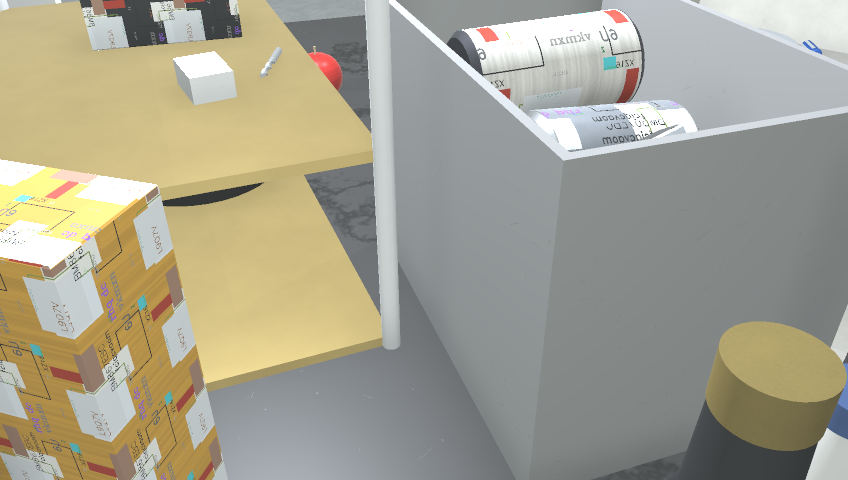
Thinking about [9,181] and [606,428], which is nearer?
[9,181]

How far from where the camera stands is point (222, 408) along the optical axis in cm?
48.4

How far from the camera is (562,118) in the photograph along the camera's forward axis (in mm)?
443

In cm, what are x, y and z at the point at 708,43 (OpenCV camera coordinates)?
(19.2, -13.3, 48.8)

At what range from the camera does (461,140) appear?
0.42 meters

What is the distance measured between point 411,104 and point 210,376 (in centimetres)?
23.3

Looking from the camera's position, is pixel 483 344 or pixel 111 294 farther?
pixel 483 344

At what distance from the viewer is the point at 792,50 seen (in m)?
0.42

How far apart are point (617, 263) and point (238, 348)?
0.29 metres

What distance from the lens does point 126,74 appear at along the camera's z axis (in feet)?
1.85

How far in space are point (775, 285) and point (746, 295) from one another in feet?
0.06

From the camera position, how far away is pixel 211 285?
58.6cm

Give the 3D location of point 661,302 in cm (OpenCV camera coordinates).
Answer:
(12.1, 3.2, 37.0)

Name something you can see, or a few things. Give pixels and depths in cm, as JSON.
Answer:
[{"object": "can", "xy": [558, 59], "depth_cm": 46.0}]

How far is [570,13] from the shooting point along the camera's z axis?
0.60 m

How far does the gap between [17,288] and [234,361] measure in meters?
0.27

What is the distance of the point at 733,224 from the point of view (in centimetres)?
35.6

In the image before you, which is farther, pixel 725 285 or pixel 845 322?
pixel 845 322
